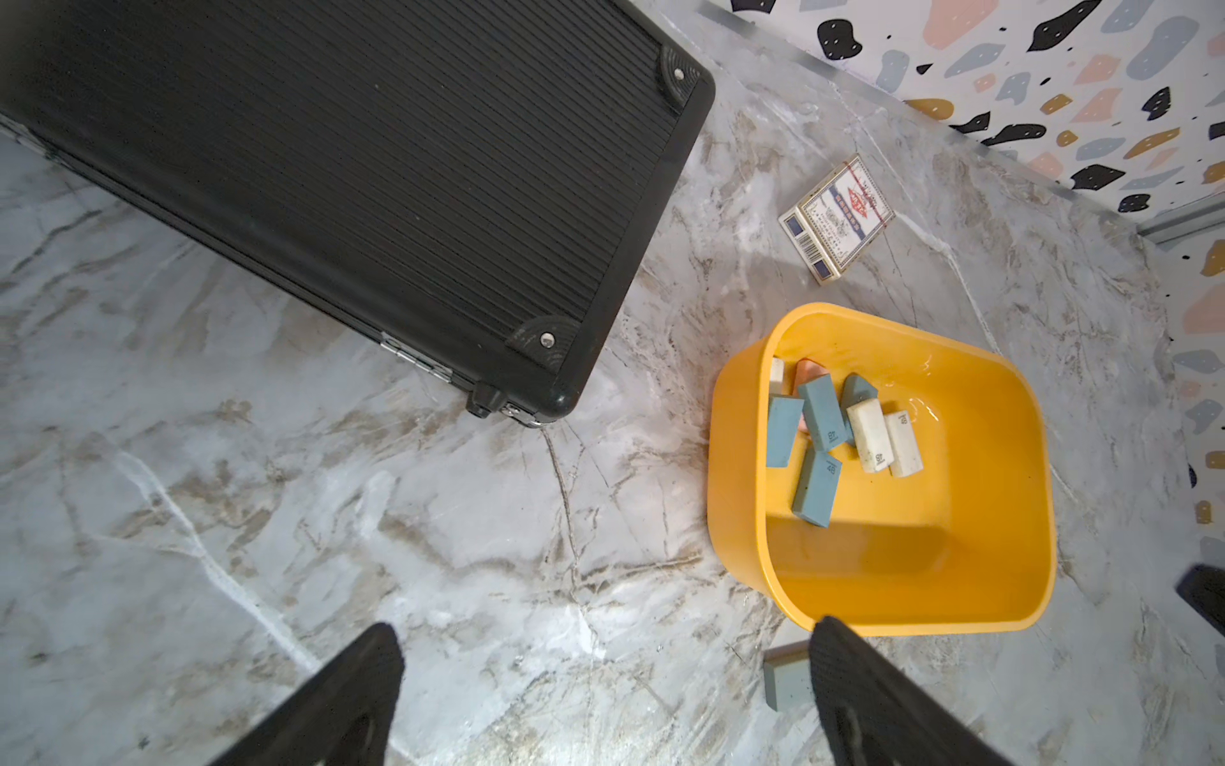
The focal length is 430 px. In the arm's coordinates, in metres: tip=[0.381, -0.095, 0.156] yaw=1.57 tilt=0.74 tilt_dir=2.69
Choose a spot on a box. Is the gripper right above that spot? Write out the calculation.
Box: pixel (839, 216)
Going straight down, the gripper lands at: (506, 549)
Error right in the image: about 0.231 m
Error up in the image: about 0.213 m
Image right, in the arm's axes = (cos(yaw), sin(yaw)) = (cos(1.57), sin(1.57)) = (0.001, 1.000)
Image up, in the arm's axes = (-sin(yaw), cos(yaw)) = (-1.000, 0.001)
Move = error right * image right + error up * image up = 0.231 * (0.001, 1.000) + 0.213 * (-1.000, 0.001) = (-0.213, 0.231) m
New position = tip + move = (0.381, -0.095) + (-0.213, 0.231) = (0.168, 0.136) m
Distance to move = sqrt((-0.213)^2 + 0.231^2) = 0.314 m
Lined up (within 0.02 m)? 0.314 >= 0.02, so no
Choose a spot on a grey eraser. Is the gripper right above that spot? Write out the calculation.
Grey eraser: pixel (788, 676)
Going straight down, the gripper lands at: (506, 549)
Error right in the image: about 0.172 m
Error up in the image: about -0.078 m
Image right, in the arm's axes = (cos(yaw), sin(yaw)) = (cos(1.57), sin(1.57)) = (0.001, 1.000)
Image up, in the arm's axes = (-sin(yaw), cos(yaw)) = (-1.000, 0.001)
Move = error right * image right + error up * image up = 0.172 * (0.001, 1.000) + (-0.078) * (-1.000, 0.001) = (0.078, 0.172) m
New position = tip + move = (0.381, -0.095) + (0.078, 0.172) = (0.459, 0.077) m
Distance to move = sqrt(0.078^2 + 0.172^2) = 0.189 m
Lined up (within 0.02 m)? 0.189 >= 0.02, so no
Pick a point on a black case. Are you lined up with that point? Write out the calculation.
Black case: pixel (431, 161)
Going straight down, the gripper lands at: (506, 549)
Error right in the image: about -0.046 m
Error up in the image: about 0.156 m
Image right, in the arm's axes = (cos(yaw), sin(yaw)) = (cos(1.57), sin(1.57)) = (0.001, 1.000)
Image up, in the arm's axes = (-sin(yaw), cos(yaw)) = (-1.000, 0.001)
Move = error right * image right + error up * image up = -0.046 * (0.001, 1.000) + 0.156 * (-1.000, 0.001) = (-0.156, -0.046) m
New position = tip + move = (0.381, -0.095) + (-0.156, -0.046) = (0.225, -0.141) m
Distance to move = sqrt((-0.156)^2 + (-0.046)^2) = 0.163 m
Lined up (within 0.02 m)? 0.163 >= 0.02, so no
